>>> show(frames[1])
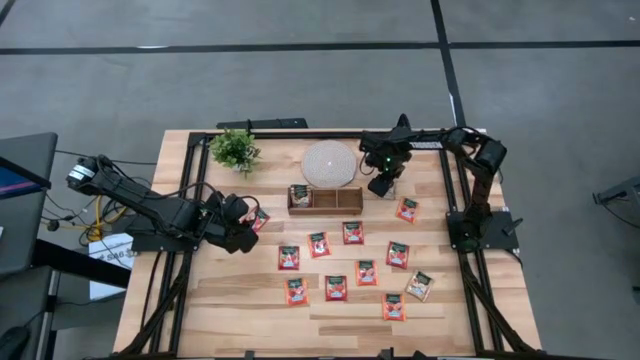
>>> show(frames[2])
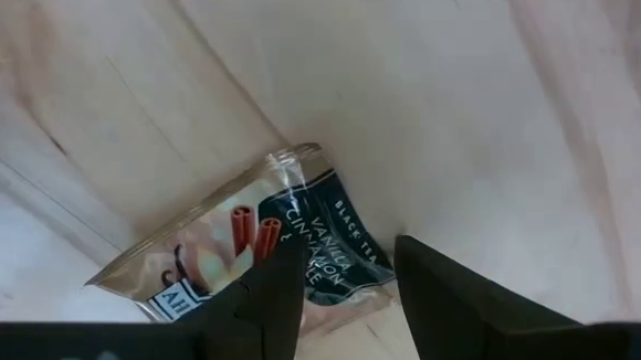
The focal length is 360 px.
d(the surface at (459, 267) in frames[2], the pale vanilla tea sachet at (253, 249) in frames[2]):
54 mm
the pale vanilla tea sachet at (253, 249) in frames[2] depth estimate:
100 mm
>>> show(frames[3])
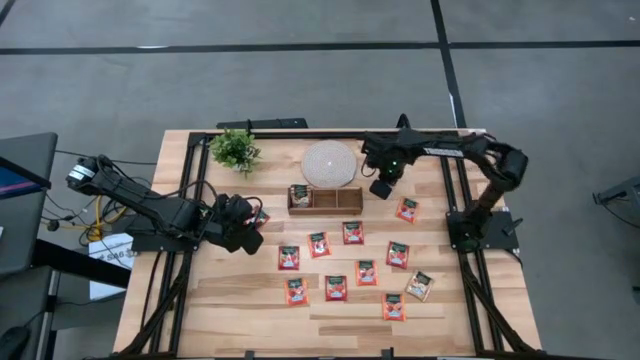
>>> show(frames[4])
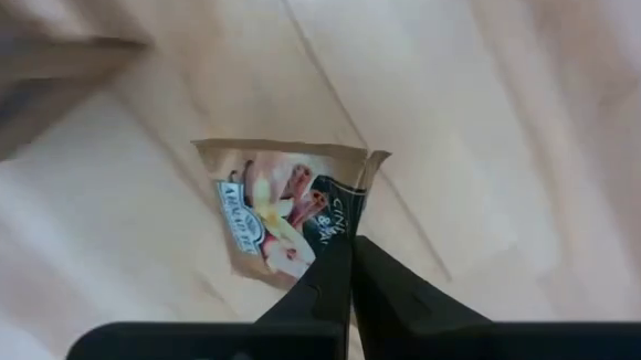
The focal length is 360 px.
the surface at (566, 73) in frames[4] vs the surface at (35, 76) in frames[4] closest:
the surface at (35, 76) in frames[4]
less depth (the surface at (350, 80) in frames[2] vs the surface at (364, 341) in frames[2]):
the surface at (350, 80) in frames[2]
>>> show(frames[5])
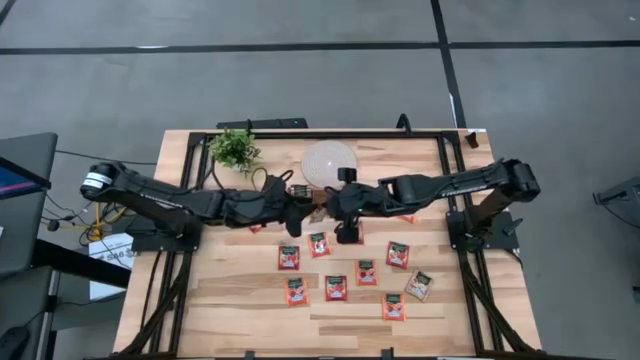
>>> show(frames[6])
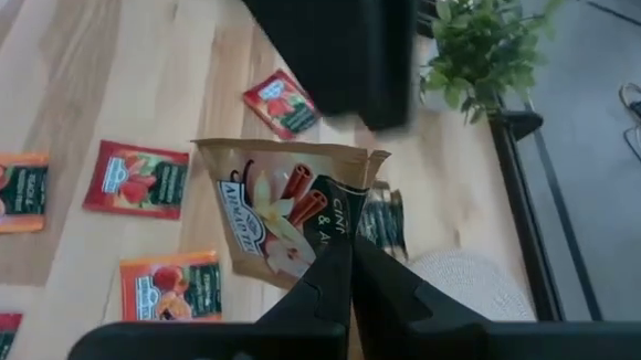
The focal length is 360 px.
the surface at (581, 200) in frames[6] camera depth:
1939 mm
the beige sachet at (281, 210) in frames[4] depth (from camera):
137 mm
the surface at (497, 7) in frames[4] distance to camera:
141 mm
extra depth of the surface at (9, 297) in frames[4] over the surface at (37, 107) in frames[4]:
27 mm
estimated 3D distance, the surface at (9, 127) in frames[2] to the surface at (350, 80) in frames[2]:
84 mm
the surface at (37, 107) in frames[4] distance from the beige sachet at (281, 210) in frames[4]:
101 mm
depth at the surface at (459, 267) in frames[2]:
82 mm
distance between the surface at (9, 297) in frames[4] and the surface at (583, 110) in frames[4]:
269 mm
